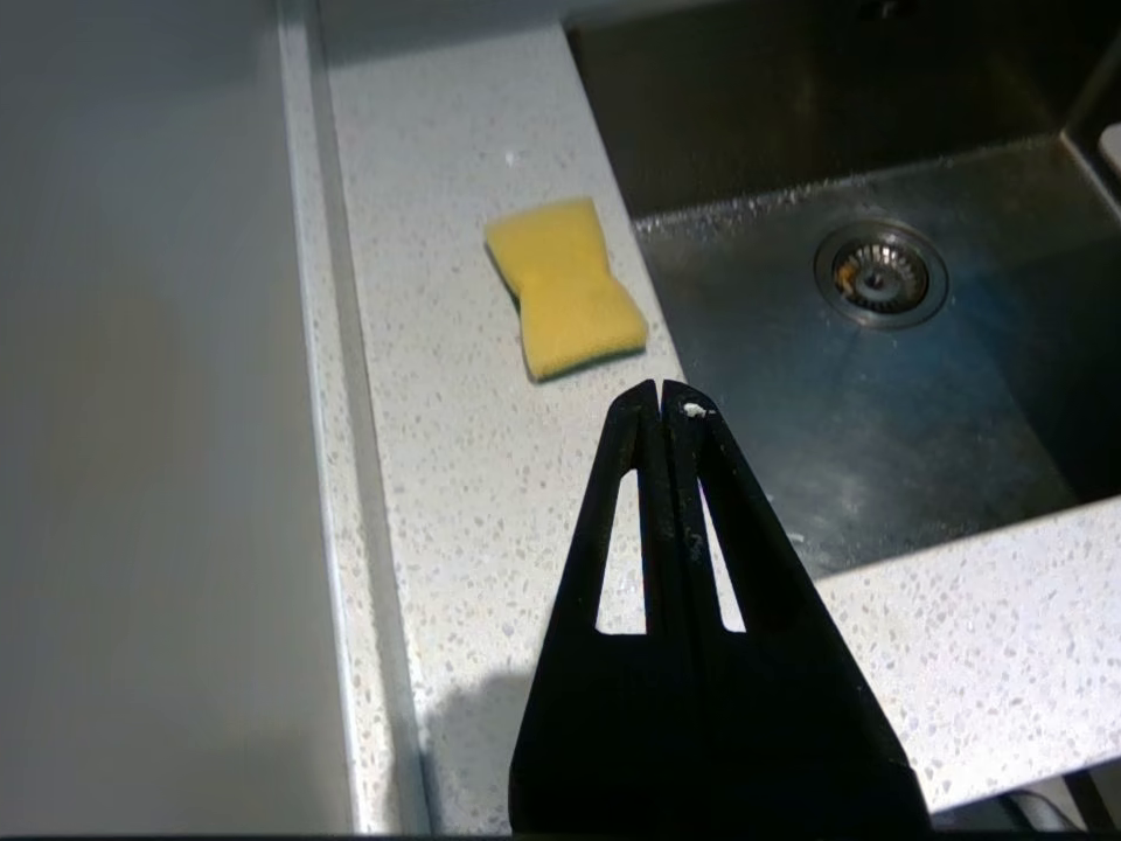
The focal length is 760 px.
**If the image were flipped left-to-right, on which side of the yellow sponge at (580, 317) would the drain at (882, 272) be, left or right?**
left

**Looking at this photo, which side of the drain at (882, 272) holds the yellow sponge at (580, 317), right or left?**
left

